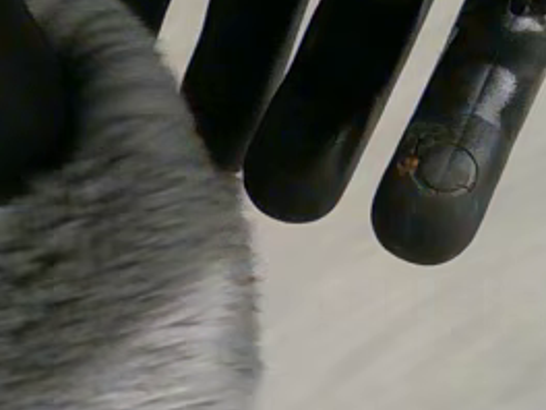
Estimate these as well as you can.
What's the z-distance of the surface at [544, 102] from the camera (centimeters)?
59.3
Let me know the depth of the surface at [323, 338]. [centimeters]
59.3
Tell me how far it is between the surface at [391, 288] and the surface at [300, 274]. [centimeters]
6.5
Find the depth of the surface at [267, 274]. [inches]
23.5
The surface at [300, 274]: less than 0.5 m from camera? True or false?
False
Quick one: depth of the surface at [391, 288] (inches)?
23.3
